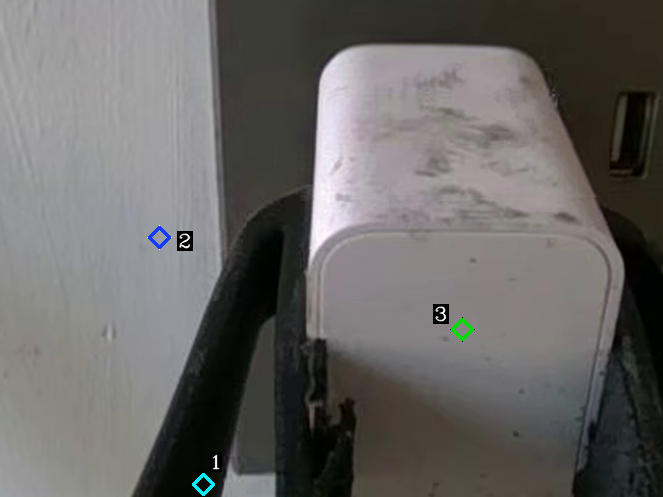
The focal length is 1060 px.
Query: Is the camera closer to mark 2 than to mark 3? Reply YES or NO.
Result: NO
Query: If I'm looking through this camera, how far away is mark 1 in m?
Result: 0.089
